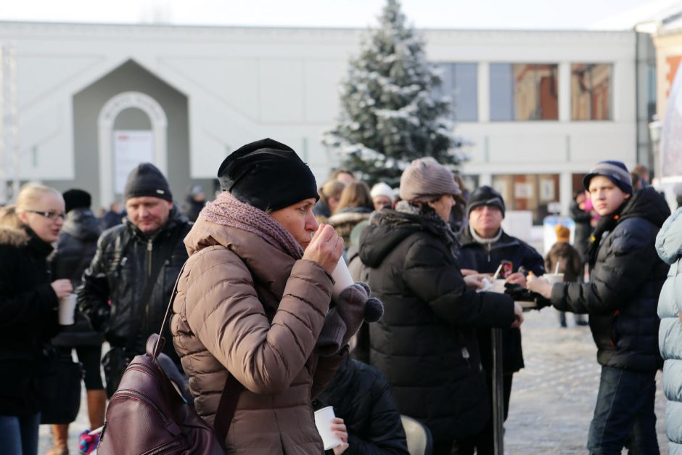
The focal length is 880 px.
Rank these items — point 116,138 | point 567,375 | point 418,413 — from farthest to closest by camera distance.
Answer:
point 116,138
point 567,375
point 418,413

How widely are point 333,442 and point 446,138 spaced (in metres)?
25.8

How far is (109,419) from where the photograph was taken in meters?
2.22

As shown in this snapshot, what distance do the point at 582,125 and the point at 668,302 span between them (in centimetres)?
3829

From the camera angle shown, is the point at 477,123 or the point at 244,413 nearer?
the point at 244,413

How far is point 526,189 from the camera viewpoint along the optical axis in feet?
132

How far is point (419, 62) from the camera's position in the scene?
28297mm

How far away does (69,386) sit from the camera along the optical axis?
16.1 ft

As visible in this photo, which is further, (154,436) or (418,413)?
(418,413)

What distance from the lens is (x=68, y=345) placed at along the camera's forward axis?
22.3 feet

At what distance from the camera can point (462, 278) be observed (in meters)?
4.42

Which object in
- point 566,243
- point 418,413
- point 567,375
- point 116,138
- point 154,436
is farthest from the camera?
point 116,138

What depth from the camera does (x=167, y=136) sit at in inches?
1470

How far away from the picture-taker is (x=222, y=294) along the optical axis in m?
2.27

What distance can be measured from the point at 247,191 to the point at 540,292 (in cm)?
287

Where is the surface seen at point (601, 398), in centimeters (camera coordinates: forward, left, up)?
(484, -143, -94)

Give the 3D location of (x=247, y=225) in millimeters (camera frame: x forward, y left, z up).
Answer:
(2398, 254, 6)

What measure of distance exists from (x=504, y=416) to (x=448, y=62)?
3497cm

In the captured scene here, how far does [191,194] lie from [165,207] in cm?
1147

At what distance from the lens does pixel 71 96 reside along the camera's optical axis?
3597cm

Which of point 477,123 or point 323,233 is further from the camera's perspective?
point 477,123

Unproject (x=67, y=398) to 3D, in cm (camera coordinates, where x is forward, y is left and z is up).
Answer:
(490, 152, -95)

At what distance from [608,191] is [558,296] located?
64 cm
